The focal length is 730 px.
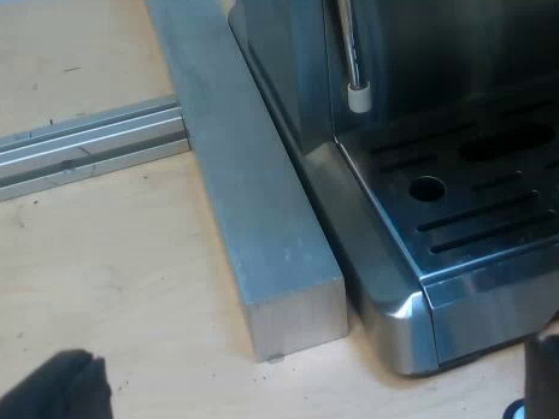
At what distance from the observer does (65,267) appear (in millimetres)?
452

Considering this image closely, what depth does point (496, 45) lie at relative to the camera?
0.418 metres

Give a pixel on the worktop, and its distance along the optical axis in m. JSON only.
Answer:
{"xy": [42, 281], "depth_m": 0.446}

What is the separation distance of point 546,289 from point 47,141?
1.093 ft

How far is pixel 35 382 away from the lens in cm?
10.3

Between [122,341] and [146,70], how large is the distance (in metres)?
0.264

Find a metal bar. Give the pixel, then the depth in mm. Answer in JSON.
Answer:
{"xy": [247, 196], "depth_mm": 404}

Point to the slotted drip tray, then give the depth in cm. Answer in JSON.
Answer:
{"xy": [537, 184], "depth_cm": 37.8}

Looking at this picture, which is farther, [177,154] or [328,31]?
[177,154]

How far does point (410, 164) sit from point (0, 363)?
25.1cm

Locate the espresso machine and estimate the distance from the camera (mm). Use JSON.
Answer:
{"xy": [477, 28], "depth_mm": 406}

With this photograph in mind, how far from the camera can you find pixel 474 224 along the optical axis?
0.363 meters

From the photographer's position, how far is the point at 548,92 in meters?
0.432

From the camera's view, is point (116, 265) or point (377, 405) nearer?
point (377, 405)

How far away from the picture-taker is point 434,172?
15.51 inches

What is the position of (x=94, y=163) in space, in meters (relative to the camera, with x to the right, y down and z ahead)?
(-0.127, -0.032, 0.506)

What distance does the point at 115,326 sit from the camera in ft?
1.362

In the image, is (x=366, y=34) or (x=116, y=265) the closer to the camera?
(x=366, y=34)

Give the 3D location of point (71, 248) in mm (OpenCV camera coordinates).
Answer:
(-131, 25, 463)

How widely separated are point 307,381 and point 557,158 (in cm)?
17.8

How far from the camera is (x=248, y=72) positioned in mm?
490

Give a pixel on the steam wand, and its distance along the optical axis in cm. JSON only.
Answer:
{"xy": [348, 40], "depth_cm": 38.3}

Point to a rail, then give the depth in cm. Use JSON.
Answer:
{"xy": [30, 159], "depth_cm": 49.2}
